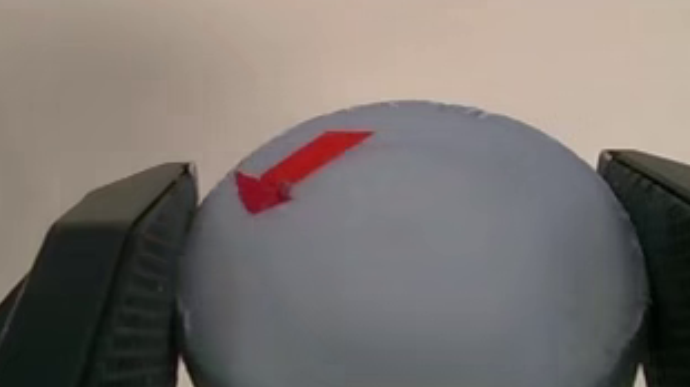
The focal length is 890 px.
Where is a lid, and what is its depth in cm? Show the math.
Location: (410, 303)
Edge pixels: (179, 311), (646, 311)
Size in pixels = 646 - 179 = 467 px
Real size ≈ 4.4 cm
Distance from the camera = focal length * real size / size in pixels = 890 * 4.4 / 467 = 8.4 cm
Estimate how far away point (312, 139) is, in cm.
9.9
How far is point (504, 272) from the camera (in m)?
0.082
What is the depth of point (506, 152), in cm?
9.5
